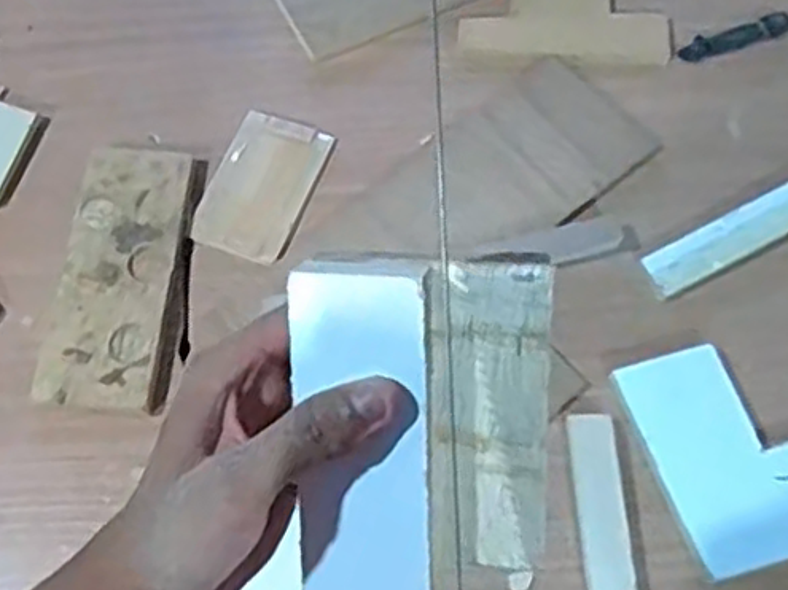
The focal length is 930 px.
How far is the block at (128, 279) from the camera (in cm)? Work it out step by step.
Edges: (159, 147), (95, 411)
Real size ≈ 23.2 cm
Apparent size = √((159 - 95)² + (411 - 147)²) = 272 px
Depth = focal length × real size / apparent size = 930 × 23.2 / 272 = 79.3 cm
